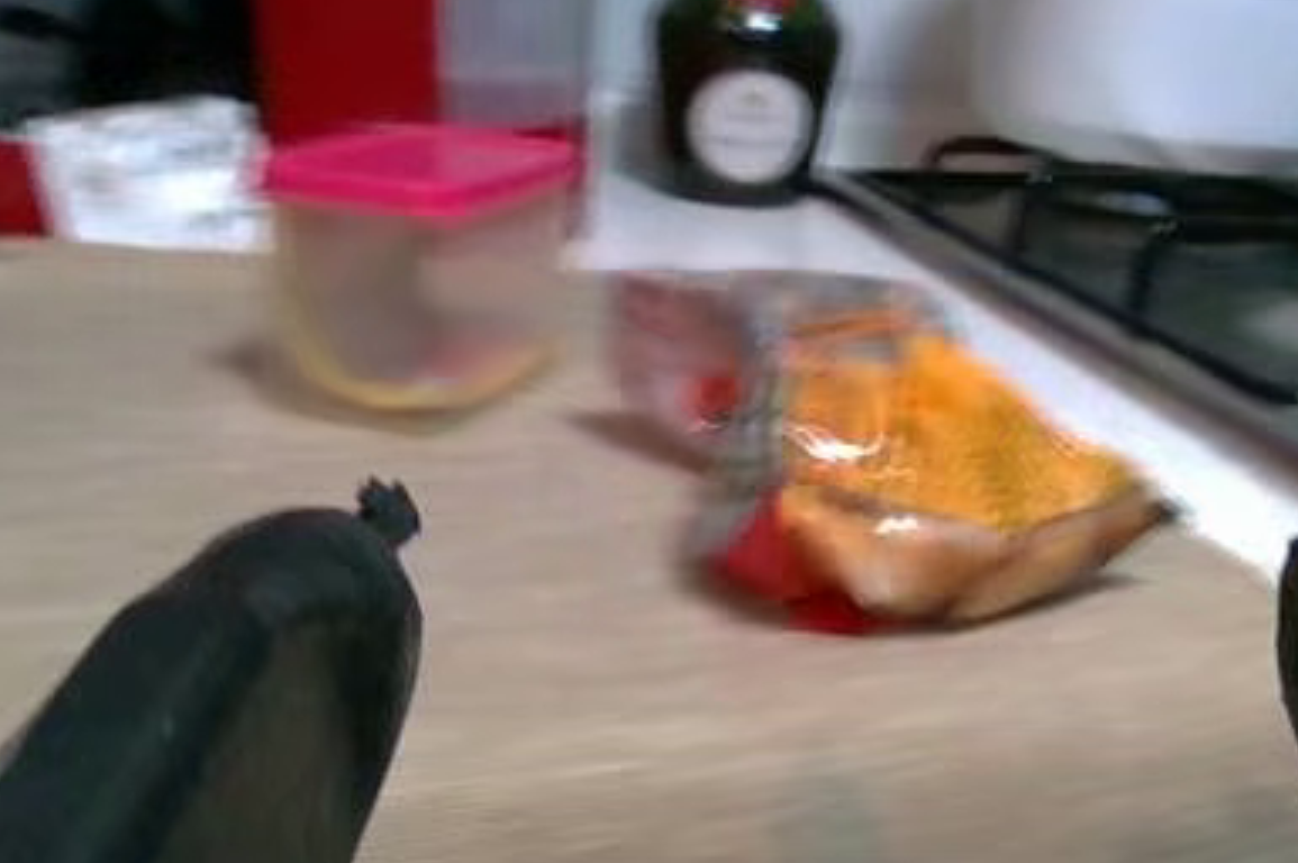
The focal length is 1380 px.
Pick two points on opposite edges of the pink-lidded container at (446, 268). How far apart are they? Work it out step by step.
True size ≈ 7.8 cm
Edge pixels: (274, 268), (557, 268)
Size in pixels = 557 − 274 = 283 px
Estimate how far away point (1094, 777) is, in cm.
25.0
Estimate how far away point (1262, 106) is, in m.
0.583
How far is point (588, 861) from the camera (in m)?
0.220
